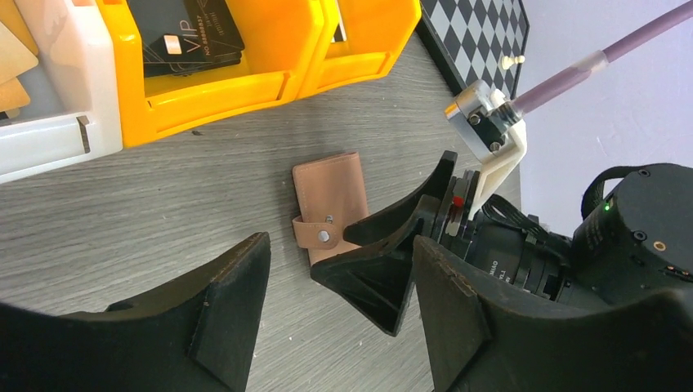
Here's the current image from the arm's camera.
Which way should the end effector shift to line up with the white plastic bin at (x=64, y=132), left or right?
Left
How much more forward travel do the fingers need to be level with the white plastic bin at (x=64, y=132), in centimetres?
4 centimetres
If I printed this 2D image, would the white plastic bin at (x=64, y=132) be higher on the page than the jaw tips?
Yes
